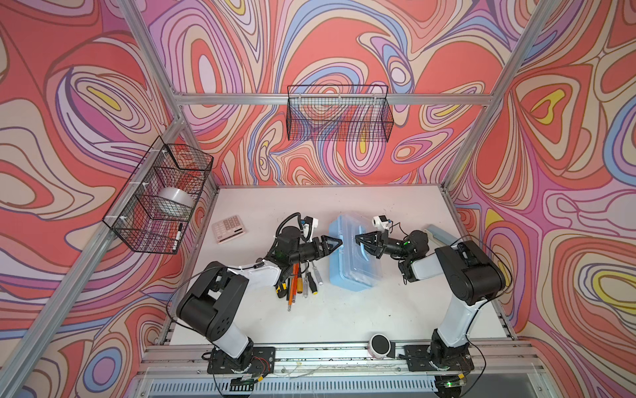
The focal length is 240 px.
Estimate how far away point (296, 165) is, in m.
1.187
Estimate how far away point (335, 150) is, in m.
1.133
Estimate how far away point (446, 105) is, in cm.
97.5
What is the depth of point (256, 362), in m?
0.735
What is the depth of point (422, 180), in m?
1.276
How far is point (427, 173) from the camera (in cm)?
124.6
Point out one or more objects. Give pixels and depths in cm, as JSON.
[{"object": "round black white knob", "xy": [379, 345], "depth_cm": 72.8}, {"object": "white tape roll", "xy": [177, 204], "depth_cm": 71.3}]
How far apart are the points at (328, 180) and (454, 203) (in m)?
0.650
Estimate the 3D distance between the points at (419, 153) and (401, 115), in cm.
23.1
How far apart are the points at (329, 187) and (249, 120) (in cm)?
49.8
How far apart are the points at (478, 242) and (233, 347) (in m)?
1.006
